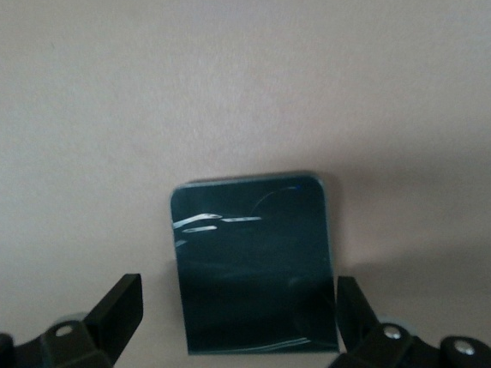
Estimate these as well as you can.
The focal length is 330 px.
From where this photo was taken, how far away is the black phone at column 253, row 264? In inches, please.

6 inches

